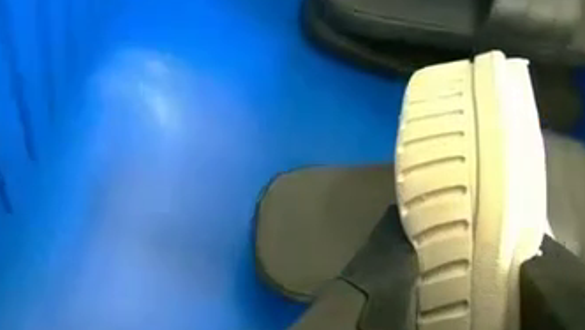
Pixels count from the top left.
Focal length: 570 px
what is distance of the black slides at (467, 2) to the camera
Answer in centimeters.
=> about 39.8 cm
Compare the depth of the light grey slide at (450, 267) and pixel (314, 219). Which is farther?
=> pixel (314, 219)
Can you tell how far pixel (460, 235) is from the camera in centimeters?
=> about 8.3 cm
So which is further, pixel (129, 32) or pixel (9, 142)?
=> pixel (129, 32)
